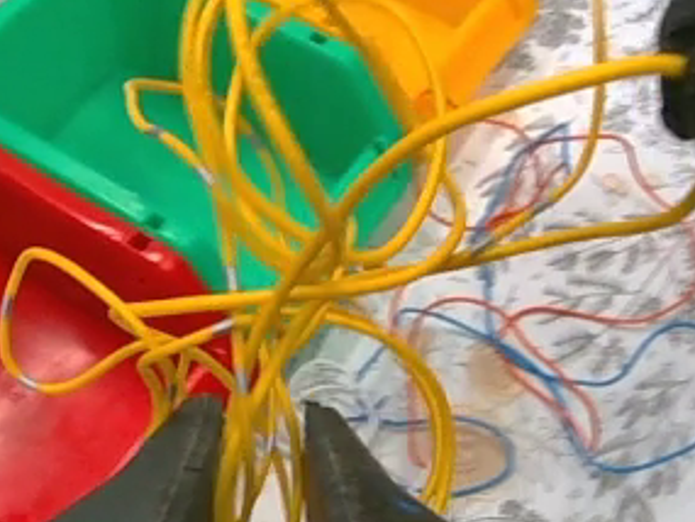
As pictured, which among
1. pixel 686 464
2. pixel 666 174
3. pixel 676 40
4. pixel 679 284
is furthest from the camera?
pixel 666 174

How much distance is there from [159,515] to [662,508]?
34.1 cm

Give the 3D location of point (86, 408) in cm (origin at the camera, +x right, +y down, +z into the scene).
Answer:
(-10.9, 6.2, 38.9)

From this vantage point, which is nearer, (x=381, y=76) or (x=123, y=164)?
(x=381, y=76)

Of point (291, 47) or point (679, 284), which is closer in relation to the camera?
point (291, 47)

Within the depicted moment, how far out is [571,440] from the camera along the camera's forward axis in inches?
15.91

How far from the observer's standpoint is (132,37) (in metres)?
0.462

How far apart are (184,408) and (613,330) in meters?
0.329

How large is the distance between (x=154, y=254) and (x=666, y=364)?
230 mm

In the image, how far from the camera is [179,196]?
0.449 m

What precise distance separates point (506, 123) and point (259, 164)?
0.127 m

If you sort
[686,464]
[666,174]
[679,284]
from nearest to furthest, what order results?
[686,464]
[679,284]
[666,174]

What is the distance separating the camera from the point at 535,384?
416mm

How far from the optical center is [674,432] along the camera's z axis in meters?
0.410

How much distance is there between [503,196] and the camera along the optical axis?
46.6 centimetres

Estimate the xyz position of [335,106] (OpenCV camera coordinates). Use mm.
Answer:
(-6, -66, 418)

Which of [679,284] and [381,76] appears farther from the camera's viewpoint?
[679,284]

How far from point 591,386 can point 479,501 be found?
74 mm

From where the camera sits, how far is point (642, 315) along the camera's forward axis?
43.8 cm

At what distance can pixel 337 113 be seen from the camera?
0.421 metres

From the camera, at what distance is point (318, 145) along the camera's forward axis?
44.5cm

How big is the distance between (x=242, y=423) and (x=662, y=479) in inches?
12.26

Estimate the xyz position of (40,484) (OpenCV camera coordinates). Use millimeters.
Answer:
(-123, 89, 371)
